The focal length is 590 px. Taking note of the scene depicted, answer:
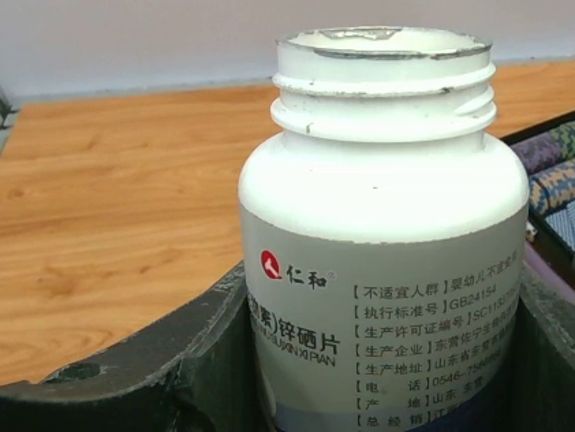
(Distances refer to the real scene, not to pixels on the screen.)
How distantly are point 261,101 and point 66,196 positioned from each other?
9.19 inches

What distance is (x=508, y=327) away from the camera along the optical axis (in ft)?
0.329

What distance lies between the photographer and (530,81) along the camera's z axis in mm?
684

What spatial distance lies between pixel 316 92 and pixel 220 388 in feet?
0.149

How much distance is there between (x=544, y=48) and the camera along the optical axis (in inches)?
28.42

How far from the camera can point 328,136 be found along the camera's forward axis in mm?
82

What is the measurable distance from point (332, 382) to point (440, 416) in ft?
0.061

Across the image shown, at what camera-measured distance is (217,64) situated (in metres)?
0.746

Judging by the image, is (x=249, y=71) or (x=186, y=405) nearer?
(x=186, y=405)

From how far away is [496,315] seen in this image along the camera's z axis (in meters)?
0.092

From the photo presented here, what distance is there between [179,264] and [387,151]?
500 mm

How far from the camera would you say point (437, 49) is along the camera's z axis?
0.081 metres

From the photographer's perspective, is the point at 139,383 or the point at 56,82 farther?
the point at 56,82

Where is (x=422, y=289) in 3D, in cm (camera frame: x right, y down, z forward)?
(1.9, 1.0, 8.3)

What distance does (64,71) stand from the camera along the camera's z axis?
2.480 ft

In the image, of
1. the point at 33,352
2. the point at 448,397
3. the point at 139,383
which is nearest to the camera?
the point at 139,383

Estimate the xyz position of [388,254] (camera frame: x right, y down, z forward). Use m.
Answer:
(0.014, 0.005, 0.080)

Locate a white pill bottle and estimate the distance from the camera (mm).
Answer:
[384,254], 81 mm
